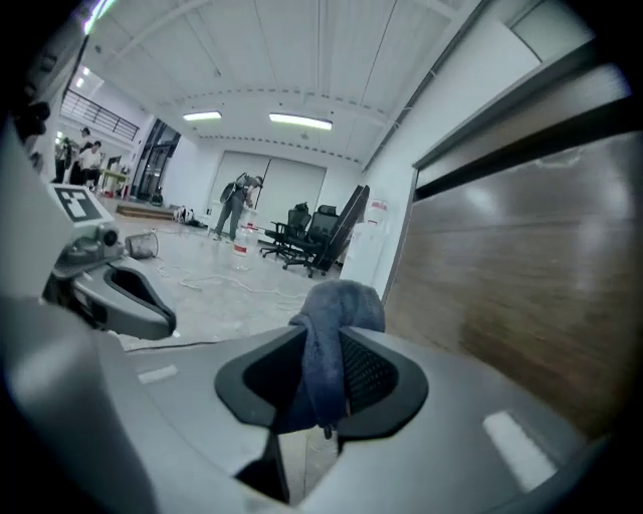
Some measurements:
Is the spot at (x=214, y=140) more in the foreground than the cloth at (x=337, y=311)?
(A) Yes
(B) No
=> (B)
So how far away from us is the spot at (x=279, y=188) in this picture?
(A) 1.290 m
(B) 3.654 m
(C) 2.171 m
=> (B)
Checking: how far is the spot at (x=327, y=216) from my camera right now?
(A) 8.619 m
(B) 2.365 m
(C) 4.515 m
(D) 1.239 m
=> (B)
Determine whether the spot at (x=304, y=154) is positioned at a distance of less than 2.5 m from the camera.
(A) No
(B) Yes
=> (A)
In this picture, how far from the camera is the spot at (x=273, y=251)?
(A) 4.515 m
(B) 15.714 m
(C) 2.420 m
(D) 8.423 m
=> (C)
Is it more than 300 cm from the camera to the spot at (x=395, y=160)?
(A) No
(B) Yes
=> (A)
